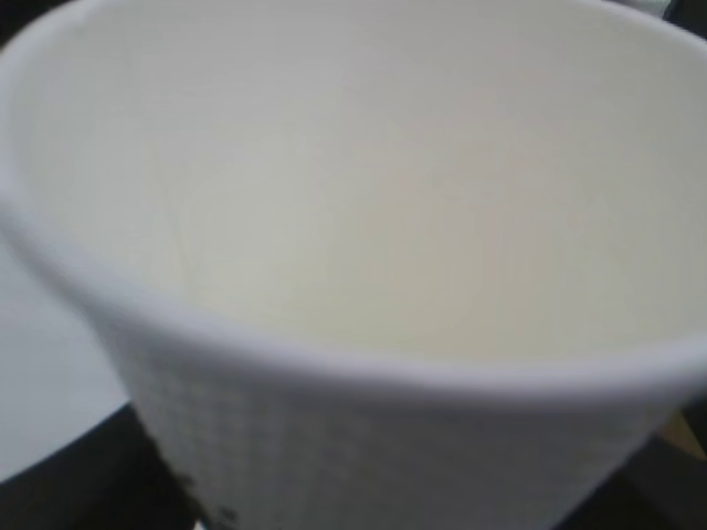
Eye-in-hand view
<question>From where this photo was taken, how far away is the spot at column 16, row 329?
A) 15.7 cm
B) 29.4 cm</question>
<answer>B) 29.4 cm</answer>
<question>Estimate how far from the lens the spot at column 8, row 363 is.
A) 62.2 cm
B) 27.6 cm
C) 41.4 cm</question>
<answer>B) 27.6 cm</answer>
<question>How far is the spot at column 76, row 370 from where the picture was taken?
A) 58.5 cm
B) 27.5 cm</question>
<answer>B) 27.5 cm</answer>
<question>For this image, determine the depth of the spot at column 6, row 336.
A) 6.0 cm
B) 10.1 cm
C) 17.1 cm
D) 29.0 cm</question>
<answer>D) 29.0 cm</answer>
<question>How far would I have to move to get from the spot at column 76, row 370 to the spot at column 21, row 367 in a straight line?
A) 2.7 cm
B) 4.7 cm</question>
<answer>A) 2.7 cm</answer>
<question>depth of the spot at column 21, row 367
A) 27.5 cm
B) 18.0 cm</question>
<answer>A) 27.5 cm</answer>
